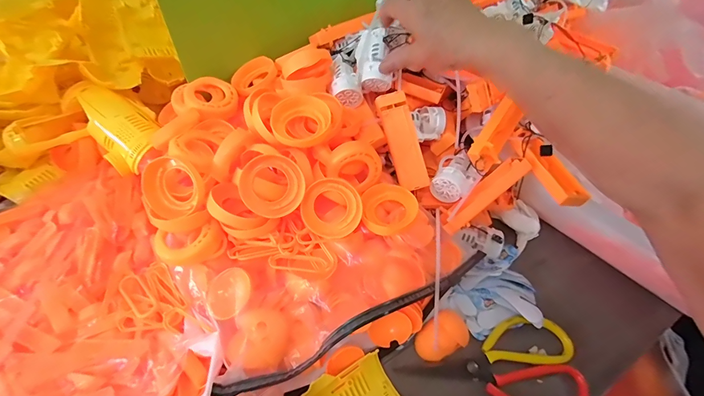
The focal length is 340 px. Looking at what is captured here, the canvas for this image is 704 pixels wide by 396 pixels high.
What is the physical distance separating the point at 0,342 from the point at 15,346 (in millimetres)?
14

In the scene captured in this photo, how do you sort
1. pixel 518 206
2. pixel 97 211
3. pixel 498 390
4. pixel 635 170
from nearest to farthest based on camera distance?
pixel 635 170 < pixel 498 390 < pixel 97 211 < pixel 518 206

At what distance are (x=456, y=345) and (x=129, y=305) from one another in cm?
30.5

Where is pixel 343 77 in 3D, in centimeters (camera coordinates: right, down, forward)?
(-0.9, -13.4, 37.5)

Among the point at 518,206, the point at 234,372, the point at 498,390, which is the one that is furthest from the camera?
the point at 518,206

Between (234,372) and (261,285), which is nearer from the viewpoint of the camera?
(234,372)

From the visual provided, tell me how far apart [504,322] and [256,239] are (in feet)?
0.865

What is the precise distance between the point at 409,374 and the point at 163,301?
241 millimetres

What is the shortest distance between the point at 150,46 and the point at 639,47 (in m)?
0.663

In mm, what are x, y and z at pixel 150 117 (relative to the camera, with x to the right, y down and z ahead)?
(-238, -95, 399)

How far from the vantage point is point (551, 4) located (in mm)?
597

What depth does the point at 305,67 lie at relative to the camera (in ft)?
1.235

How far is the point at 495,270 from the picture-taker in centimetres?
36.8

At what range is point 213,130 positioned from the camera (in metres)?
0.358

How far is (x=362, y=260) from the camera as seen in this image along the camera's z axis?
1.064 feet

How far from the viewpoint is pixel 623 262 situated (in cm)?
38.0

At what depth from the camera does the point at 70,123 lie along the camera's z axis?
39.1 centimetres

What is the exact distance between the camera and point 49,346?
29.2cm

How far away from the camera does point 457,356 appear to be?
32.8 cm

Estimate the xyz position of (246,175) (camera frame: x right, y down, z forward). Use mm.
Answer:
(-95, -20, 305)

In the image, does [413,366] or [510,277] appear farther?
[510,277]

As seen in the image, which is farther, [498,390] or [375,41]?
[375,41]

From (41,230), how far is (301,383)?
0.306 metres
